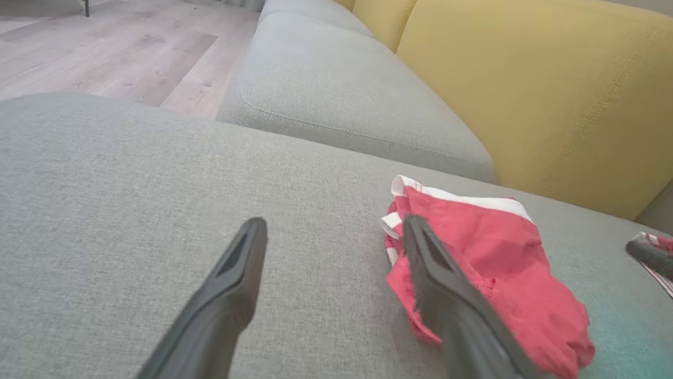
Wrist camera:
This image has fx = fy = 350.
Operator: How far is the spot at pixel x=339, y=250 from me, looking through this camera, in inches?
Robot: I'd estimate 10.7 in.
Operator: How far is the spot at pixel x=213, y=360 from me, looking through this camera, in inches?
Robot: I'd estimate 2.5 in.
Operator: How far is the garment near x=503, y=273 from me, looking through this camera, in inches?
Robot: I'd estimate 9.7 in.
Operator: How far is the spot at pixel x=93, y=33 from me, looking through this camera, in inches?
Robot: I'd estimate 62.9 in.
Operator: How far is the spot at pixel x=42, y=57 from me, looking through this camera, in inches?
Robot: I'd estimate 48.9 in.
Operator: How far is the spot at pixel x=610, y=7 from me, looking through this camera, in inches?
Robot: I'd estimate 25.8 in.
